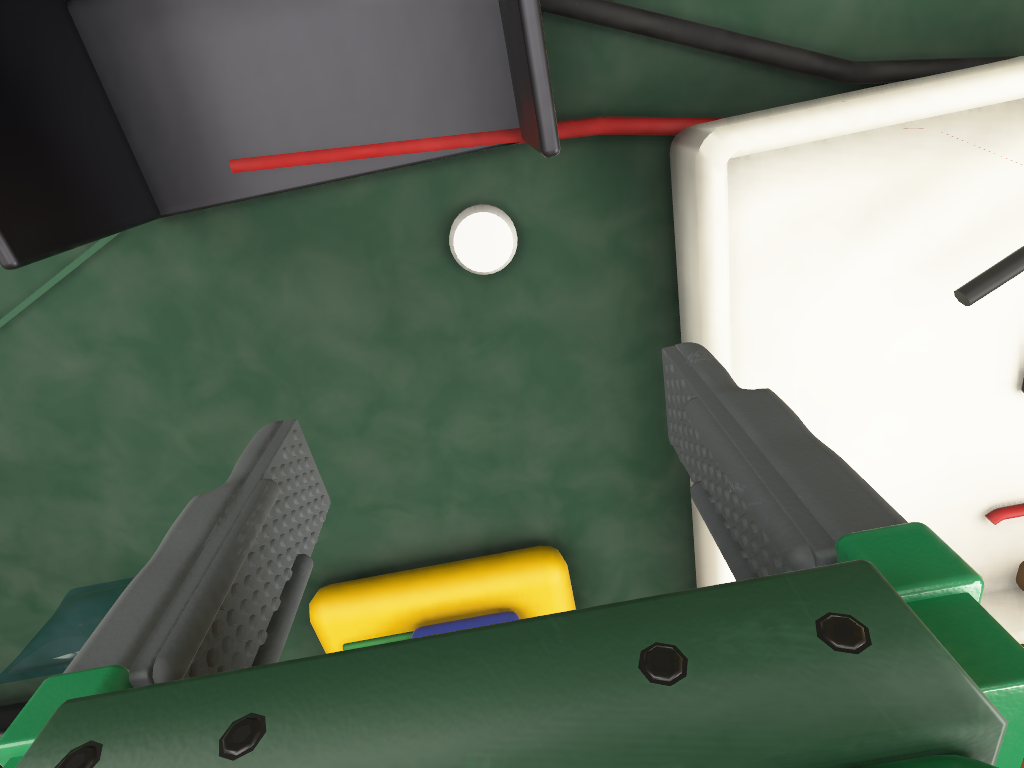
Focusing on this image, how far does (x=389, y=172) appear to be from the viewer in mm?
352

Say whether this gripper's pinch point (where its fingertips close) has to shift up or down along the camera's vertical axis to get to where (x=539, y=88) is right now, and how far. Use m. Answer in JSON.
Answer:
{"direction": "up", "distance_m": 0.126}

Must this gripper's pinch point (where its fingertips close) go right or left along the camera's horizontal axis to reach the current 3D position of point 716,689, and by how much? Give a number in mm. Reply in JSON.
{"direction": "right", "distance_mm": 26}

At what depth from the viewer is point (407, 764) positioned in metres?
0.053

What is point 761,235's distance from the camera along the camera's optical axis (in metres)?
0.372

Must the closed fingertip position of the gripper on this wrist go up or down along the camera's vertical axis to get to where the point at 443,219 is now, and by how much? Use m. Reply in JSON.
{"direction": "up", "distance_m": 0.117}

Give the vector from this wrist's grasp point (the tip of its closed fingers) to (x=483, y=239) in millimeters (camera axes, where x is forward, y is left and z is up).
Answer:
(209, 12, 103)

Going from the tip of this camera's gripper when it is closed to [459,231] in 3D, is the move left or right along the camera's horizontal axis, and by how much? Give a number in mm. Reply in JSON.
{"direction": "left", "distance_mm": 27}

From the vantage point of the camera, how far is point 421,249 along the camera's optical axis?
37.4 cm

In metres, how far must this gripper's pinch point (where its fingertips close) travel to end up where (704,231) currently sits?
0.226

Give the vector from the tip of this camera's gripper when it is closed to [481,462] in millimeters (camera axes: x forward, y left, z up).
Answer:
(296, 18, -50)

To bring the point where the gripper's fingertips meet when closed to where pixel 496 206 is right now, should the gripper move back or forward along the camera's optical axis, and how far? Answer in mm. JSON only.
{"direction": "forward", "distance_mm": 212}

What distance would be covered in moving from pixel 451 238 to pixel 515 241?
1.61 inches

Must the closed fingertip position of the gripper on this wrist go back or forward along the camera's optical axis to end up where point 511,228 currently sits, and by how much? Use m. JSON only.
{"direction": "forward", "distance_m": 0.209}

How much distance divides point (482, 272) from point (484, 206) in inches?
1.62

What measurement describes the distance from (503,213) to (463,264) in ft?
0.134

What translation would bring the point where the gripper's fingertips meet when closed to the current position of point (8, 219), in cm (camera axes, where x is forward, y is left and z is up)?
(8.7, 20.5, 8.1)

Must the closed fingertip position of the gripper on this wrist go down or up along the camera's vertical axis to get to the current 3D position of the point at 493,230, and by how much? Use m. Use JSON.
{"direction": "up", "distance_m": 0.108}

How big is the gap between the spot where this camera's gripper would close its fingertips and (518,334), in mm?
255

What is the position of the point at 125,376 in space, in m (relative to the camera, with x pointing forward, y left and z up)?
(0.402, 0.272, 0.005)
